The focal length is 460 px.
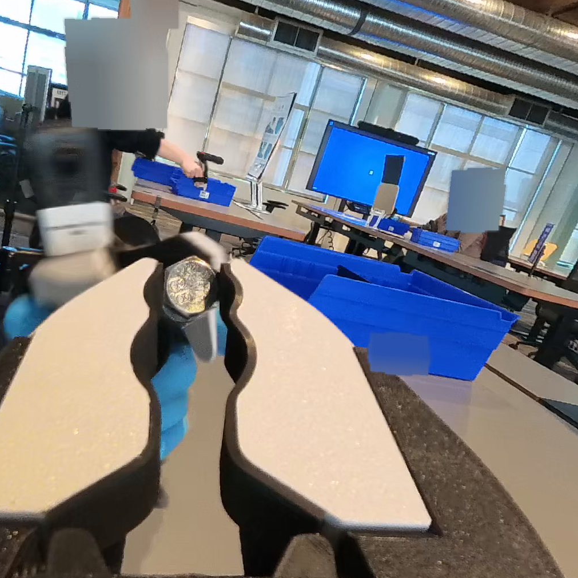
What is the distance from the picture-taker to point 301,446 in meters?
0.076

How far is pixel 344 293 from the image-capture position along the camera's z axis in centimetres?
54.6

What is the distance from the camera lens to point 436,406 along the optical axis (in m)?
0.555

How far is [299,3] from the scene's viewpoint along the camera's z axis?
4.767 metres

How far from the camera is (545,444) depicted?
551mm

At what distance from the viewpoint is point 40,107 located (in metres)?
1.594

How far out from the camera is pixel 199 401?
0.377 m

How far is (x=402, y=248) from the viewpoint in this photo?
149.08 inches

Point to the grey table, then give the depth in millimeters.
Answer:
(531, 487), 441 millimeters
